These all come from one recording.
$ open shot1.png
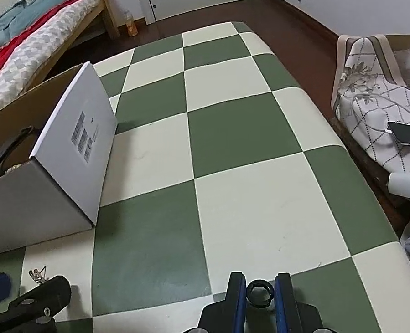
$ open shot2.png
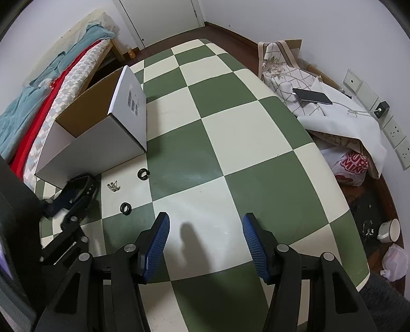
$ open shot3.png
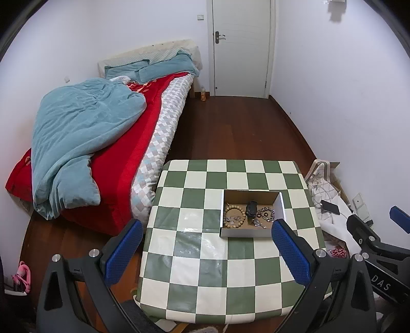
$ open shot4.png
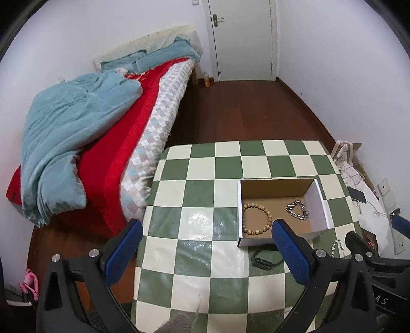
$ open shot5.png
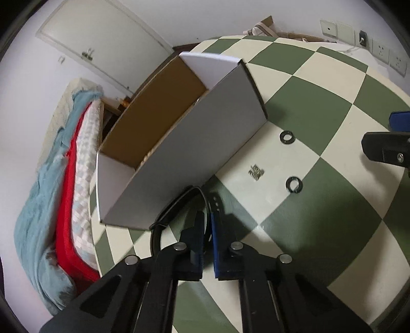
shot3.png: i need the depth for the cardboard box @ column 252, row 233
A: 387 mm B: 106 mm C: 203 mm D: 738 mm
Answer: A
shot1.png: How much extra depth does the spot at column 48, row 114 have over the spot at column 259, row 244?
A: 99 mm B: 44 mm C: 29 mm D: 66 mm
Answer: A
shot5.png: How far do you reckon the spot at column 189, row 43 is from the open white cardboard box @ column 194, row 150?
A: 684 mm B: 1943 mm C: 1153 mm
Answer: B
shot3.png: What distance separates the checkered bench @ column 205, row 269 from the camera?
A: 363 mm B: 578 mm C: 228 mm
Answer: A
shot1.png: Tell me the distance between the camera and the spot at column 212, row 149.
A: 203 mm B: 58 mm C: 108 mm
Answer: A
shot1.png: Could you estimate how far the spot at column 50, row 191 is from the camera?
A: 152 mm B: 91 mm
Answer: A
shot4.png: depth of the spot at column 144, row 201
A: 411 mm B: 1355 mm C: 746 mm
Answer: A
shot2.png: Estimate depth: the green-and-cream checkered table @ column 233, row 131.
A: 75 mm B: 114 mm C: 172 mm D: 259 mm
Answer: C
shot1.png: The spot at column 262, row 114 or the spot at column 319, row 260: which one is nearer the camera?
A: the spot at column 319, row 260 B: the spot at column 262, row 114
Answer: A
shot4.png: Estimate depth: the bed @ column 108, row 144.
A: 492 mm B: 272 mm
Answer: A
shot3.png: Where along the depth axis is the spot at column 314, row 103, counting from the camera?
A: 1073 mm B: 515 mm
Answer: A
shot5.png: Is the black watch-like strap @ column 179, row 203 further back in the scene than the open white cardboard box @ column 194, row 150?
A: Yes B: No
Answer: A
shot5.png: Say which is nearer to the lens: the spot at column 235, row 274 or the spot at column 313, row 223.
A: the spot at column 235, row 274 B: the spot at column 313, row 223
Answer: A
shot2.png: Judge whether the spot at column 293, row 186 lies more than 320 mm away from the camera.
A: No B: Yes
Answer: A
